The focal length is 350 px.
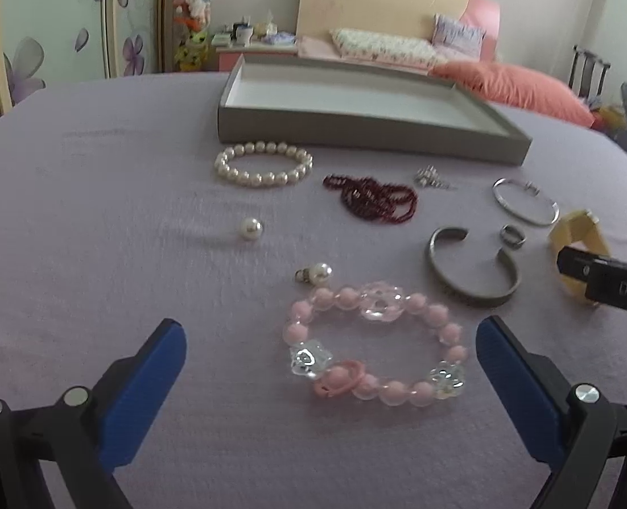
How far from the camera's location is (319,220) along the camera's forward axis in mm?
231

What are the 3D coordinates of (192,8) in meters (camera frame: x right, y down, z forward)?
(-0.728, -1.396, 1.562)

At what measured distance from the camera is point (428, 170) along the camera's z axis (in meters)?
0.292

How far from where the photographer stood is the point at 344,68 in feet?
1.438

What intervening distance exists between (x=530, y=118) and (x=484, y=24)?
215.1 centimetres

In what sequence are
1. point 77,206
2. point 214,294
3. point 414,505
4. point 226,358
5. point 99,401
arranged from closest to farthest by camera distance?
point 99,401
point 414,505
point 226,358
point 214,294
point 77,206

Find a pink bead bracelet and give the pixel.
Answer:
[375, 349]

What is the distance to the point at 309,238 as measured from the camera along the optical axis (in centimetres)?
21.8

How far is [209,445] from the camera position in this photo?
0.405 ft

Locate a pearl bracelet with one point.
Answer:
(264, 163)

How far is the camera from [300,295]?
7.34 inches

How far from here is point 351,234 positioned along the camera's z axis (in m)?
0.225

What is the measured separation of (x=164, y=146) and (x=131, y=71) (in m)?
1.596

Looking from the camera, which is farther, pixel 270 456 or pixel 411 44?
pixel 411 44

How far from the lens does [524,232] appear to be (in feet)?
0.822

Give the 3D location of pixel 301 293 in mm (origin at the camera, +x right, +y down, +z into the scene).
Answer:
(-7, 21, 187)

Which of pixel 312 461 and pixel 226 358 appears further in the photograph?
pixel 226 358

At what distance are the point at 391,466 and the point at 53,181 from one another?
312mm

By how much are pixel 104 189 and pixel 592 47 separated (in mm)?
3605

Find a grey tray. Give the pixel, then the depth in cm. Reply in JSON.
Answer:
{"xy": [369, 132], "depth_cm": 29.5}
